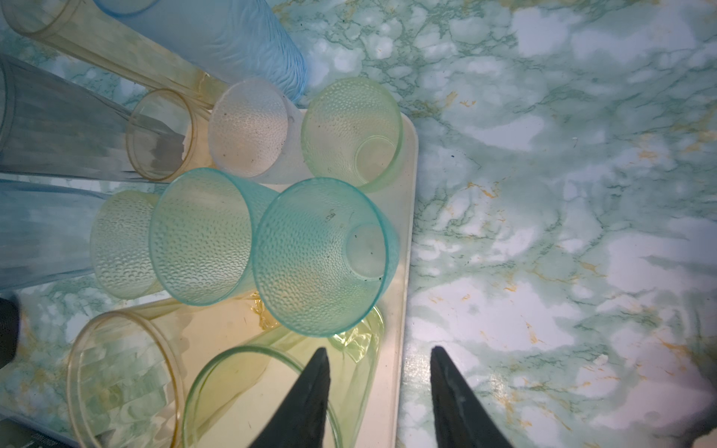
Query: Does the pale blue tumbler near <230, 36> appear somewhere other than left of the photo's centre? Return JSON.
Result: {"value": "no"}
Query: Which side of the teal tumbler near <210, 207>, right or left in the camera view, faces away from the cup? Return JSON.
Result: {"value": "left"}
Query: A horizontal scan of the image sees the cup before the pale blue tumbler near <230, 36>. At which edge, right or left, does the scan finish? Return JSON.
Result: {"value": "left"}
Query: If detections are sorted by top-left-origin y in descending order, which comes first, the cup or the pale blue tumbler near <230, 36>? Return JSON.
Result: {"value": "the cup"}
